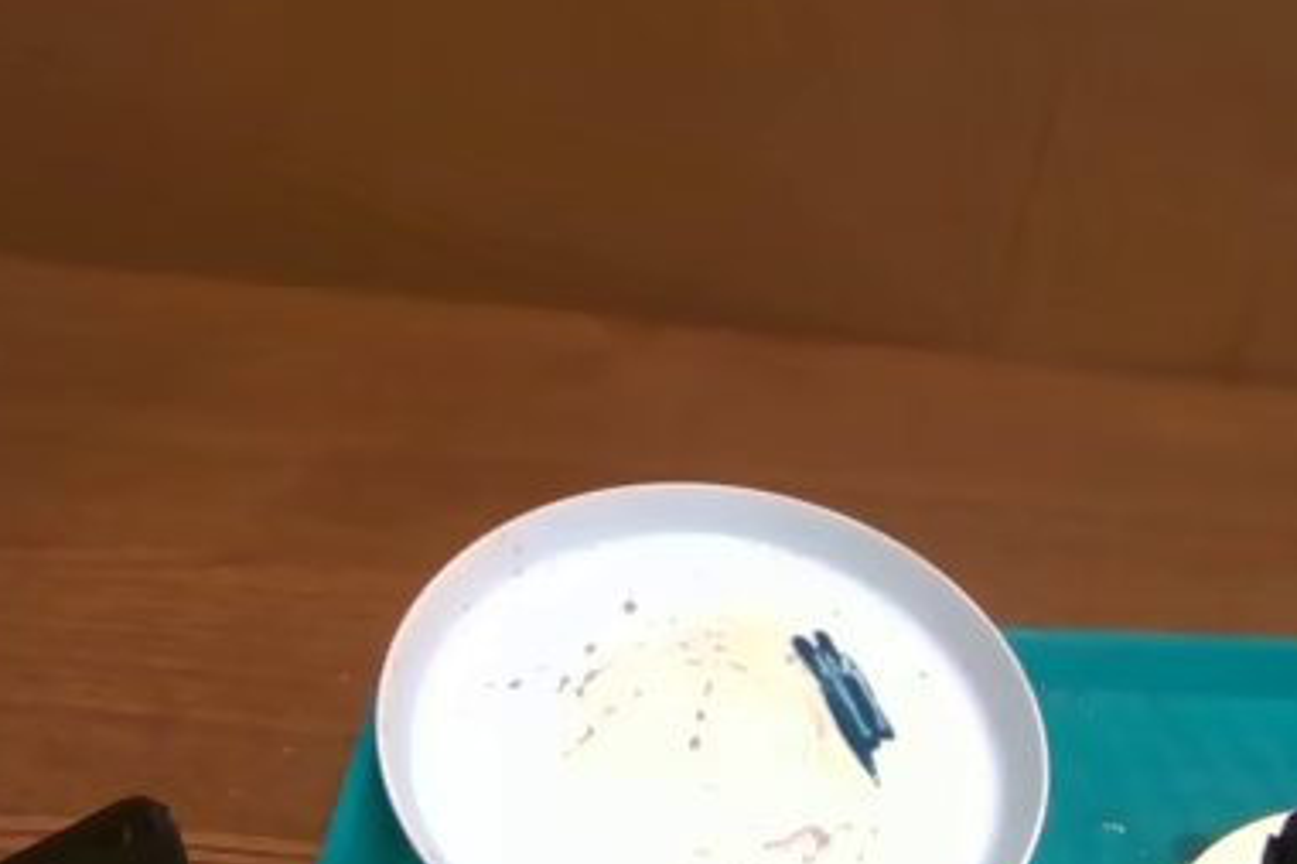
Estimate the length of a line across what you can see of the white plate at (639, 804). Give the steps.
Physical span ≈ 18.1 cm
Opposite edges: (381, 707), (1045, 783)
Apparent span = √((1045 − 381)² + (783 − 707)²) = 668 px
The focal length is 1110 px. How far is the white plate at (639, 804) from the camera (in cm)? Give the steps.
Distance = focal length × physical span / apparent span = 1110 × 18.1 / 668 = 30.1 cm
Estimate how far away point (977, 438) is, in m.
0.53
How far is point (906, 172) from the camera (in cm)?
56.9
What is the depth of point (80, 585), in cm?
37.2
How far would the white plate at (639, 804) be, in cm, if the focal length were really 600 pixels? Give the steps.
Distance = focal length × physical span / apparent span = 600 × 18.1 / 668 = 16.3 cm
